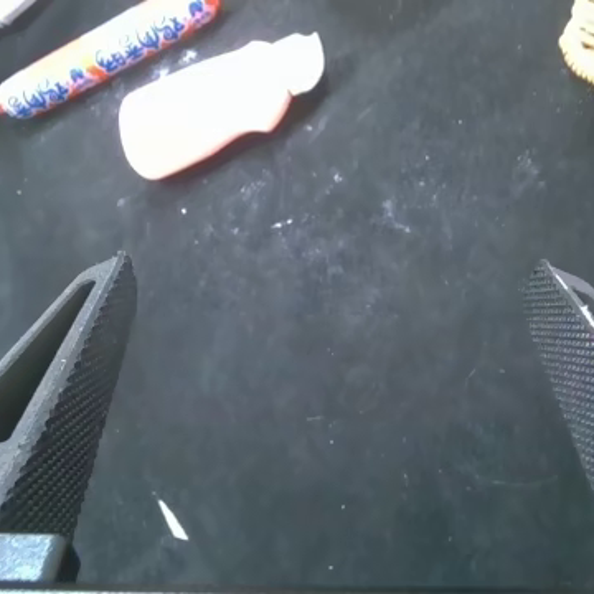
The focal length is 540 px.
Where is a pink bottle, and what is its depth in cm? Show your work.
Position in the image: (218, 101)
Edges: (125, 145), (324, 56)
Apparent size = √((324 − 125)² + (145 − 56)²) = 218 px
Real size ≈ 11.8 cm
Distance = focal length × real size ÷ apparent size = 540 × 11.8 ÷ 218 = 29.2 cm
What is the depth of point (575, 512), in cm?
18.5
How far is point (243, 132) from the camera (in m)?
0.288
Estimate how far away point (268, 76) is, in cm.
27.8
